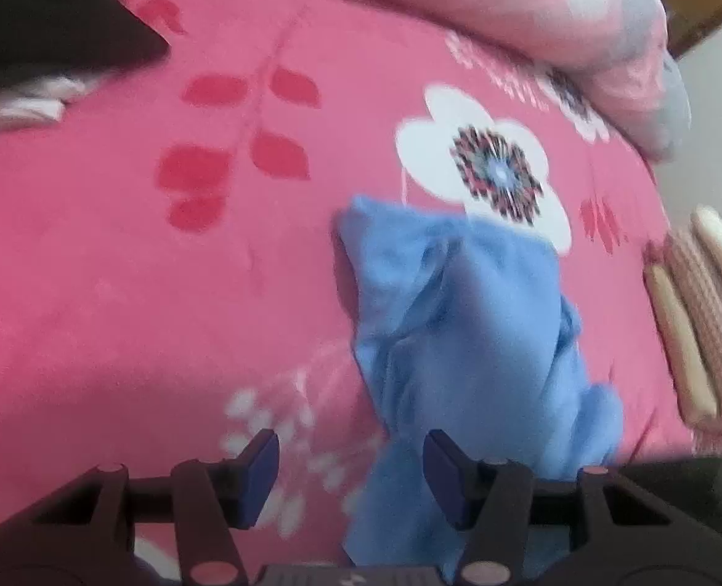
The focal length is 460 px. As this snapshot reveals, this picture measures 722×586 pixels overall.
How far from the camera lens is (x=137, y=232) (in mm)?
246

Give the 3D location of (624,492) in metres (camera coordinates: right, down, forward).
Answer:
(0.055, 0.040, 0.077)

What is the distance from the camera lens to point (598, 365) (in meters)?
0.43

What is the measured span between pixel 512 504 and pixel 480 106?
1.756ft

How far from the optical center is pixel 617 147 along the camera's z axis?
0.78 meters

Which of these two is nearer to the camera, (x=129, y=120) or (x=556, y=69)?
(x=129, y=120)

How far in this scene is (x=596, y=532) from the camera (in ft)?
0.20

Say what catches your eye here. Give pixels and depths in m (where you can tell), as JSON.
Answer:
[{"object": "crumpled blue garment", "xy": [470, 354]}, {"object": "pink blanket", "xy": [69, 293], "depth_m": 0.209}]

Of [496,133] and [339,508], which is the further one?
[496,133]

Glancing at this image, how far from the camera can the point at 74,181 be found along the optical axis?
237 mm

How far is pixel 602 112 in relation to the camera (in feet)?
2.63

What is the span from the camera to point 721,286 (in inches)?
19.34

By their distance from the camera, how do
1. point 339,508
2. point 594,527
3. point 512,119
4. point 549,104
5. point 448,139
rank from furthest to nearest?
point 549,104 → point 512,119 → point 448,139 → point 339,508 → point 594,527

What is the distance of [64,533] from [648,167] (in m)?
1.13

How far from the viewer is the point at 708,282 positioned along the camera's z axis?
50.1cm

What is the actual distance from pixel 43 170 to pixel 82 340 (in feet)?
0.39

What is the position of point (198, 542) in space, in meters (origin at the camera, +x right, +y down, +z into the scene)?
(-0.027, 0.040, 0.063)

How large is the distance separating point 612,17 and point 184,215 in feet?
2.38
